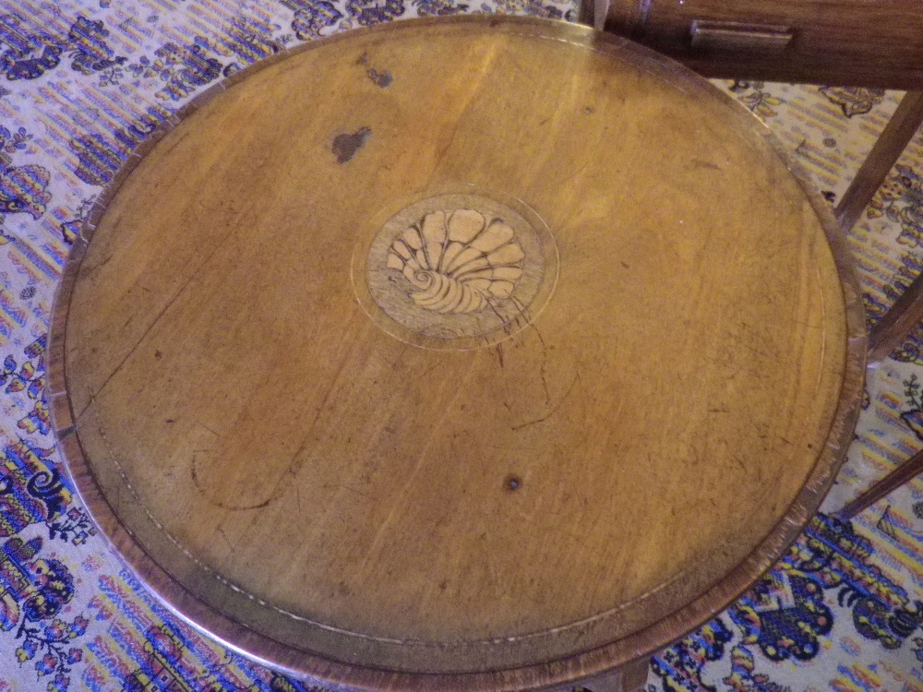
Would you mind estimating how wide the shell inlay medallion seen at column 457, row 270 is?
approx. 14.1 centimetres
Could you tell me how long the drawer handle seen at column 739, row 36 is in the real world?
approx. 7.9 centimetres
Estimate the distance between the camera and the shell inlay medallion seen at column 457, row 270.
approx. 69.1 centimetres
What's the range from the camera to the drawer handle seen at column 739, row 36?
approx. 78.2 centimetres
